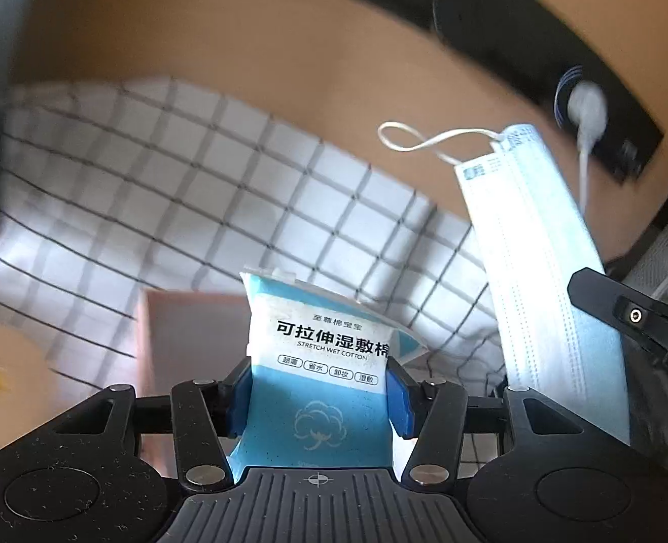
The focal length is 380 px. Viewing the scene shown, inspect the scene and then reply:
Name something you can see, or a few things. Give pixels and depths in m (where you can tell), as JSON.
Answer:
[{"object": "pink box", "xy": [189, 344]}, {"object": "checked tablecloth", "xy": [164, 181], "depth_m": 0.274}]

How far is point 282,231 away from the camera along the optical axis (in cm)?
31.7

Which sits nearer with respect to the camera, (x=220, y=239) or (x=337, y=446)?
(x=337, y=446)

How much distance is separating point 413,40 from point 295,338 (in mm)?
272

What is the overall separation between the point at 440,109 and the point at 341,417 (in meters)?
0.282

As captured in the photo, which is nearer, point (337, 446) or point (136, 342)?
point (337, 446)

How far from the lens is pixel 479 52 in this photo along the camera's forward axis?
0.871 ft

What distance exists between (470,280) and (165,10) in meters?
0.385

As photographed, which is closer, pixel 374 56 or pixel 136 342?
pixel 136 342

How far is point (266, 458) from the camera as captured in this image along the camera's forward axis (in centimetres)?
10.7

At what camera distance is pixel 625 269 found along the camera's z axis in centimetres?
31.3

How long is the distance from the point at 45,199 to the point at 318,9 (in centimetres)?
27.7

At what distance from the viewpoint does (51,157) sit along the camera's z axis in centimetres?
25.5

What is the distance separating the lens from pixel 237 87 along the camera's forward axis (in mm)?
283

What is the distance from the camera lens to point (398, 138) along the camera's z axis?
0.311 meters

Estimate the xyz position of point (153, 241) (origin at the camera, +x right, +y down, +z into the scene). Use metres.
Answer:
(-0.143, -0.024, 0.276)

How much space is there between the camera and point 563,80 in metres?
0.271

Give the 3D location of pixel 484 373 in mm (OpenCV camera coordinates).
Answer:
(157, 105, 362)
